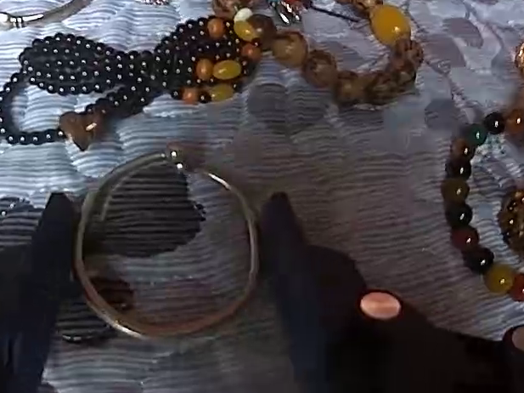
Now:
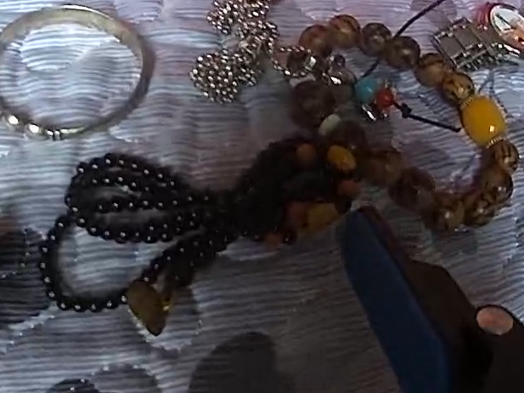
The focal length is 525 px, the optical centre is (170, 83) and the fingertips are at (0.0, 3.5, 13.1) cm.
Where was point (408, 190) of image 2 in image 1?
[311, 65]
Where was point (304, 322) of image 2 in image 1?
[215, 162]
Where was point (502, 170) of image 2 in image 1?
[405, 59]
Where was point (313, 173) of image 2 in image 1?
[222, 43]
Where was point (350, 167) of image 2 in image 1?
[252, 37]
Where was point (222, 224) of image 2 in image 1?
[144, 75]
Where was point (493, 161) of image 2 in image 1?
[397, 53]
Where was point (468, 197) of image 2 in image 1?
[370, 77]
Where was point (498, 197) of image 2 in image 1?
[400, 80]
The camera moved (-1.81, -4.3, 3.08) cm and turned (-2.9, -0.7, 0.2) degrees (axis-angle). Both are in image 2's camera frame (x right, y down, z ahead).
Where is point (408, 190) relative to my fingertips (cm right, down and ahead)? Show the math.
Same point in image 1: (311, 65)
Lens distortion: noticeable, but triangulation still works here
With the camera's turn undone = (311, 65) rotated by (2.9, 0.7, -0.2) degrees = (318, 38)
Shift in y = 38 − 190 = -152 px
Pixels from centre = 38 − 83 = -45 px
Depth = (focal length × move down − pixels from centre × move ahead) ÷ shift = (525 × (-4.3) − (-45) × 3.08) ÷ (-152) = (-2257.5 − (-138.6)) ÷ (-152) = -2118.9 ÷ (-152) = 13.9 cm
Right of the camera ≈ 6.9 cm
Down from the camera ≈ 3.1 cm
Offset = (right, down, depth) − fingertips = (6.9, 3.1, 13.9) − (0.0, 3.5, 13.1) = (6.9, -0.4, 0.8) cm
Between the fingers? no
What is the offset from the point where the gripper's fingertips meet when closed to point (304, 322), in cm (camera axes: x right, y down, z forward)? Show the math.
Same point in image 1: (215, 162)
Lens distortion: too large to triangulate
Estimated depth ≈ 11.4 cm
Right of the camera ≈ 3.2 cm
Down from the camera ≈ 5.8 cm
Offset = (right, down, depth) − fingertips = (3.2, 5.8, 11.4) − (0.0, 3.5, 13.1) = (3.2, 2.3, -1.7) cm
Between the fingers? maybe
